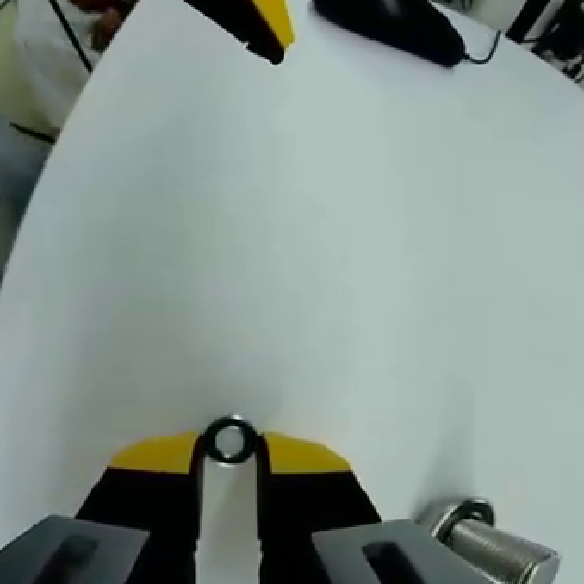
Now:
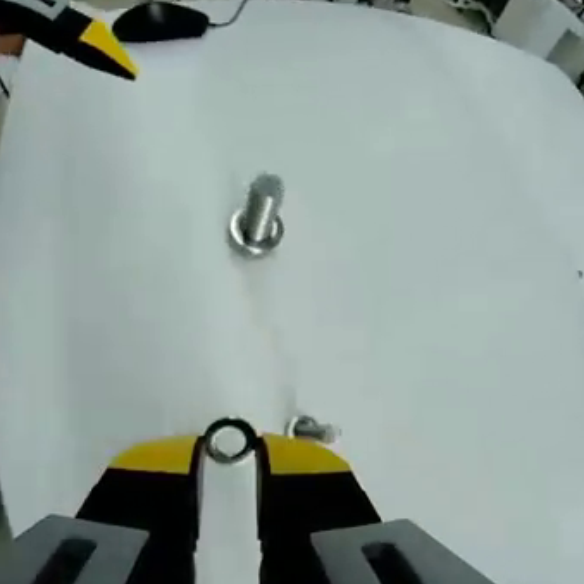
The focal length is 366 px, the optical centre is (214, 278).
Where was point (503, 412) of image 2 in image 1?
out of view
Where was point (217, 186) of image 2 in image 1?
[435, 430]
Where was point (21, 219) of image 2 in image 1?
[55, 350]
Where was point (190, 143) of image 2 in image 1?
[422, 312]
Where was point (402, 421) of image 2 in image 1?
out of view
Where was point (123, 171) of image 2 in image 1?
[288, 333]
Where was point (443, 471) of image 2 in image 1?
out of view
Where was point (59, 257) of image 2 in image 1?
hidden
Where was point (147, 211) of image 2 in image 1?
hidden
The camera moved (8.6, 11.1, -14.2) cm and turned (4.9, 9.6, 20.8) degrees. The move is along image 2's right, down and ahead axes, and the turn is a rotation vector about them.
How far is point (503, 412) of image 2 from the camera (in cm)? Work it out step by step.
Same point in image 1: out of view, so can't triangulate
Estimated depth ≈ 21.2 cm
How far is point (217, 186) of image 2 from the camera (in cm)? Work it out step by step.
Same point in image 1: (435, 430)
Lens distortion: too large to triangulate
Estimated depth ≈ 27.5 cm
